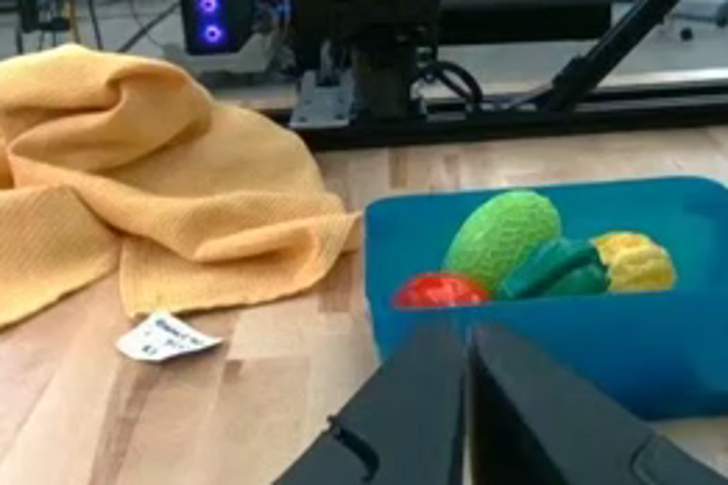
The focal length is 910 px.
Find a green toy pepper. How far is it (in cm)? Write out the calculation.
Location: (559, 271)
Endpoints: (515, 270), (601, 264)
Apparent size = sqrt((601 - 515)^2 + (270 - 264)^2) = 86 px
Physical size: about 4.1 cm
Depth = focal length * physical size / apparent size = 910 * 4.1 / 86 = 43.4 cm
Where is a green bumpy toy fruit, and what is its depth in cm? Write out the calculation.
Location: (511, 227)
Endpoints: (475, 209), (520, 263)
Apparent size = sqrt((520 - 475)^2 + (263 - 209)^2) = 70 px
Physical size: about 3.7 cm
Depth = focal length * physical size / apparent size = 910 * 3.7 / 70 = 48.1 cm
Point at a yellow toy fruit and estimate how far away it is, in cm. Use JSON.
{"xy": [640, 268], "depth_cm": 46.0}
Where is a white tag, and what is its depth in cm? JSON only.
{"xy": [163, 338], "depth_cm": 50.4}
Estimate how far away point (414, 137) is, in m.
0.793
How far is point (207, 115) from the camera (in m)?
0.689
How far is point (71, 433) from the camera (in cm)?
43.3
